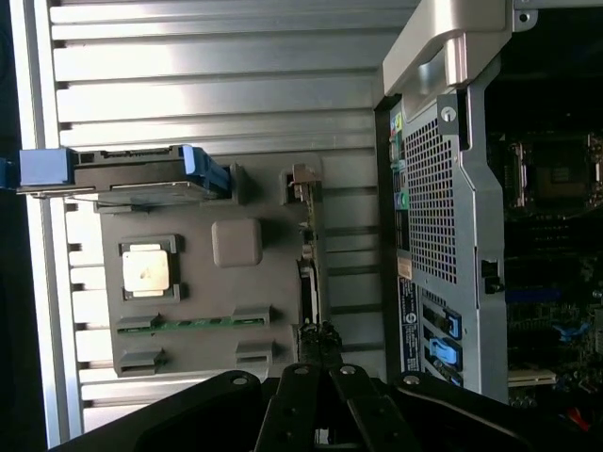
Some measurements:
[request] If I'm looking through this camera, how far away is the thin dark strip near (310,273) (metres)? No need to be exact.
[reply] about 0.29 metres
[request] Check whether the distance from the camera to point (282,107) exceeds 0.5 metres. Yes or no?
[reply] no
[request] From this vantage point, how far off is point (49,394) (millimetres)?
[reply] about 372 millimetres
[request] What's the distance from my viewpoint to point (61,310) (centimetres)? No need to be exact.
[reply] about 37 centimetres
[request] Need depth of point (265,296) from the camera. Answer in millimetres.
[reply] about 369 millimetres
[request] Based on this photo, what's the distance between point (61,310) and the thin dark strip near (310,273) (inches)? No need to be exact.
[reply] about 10 inches
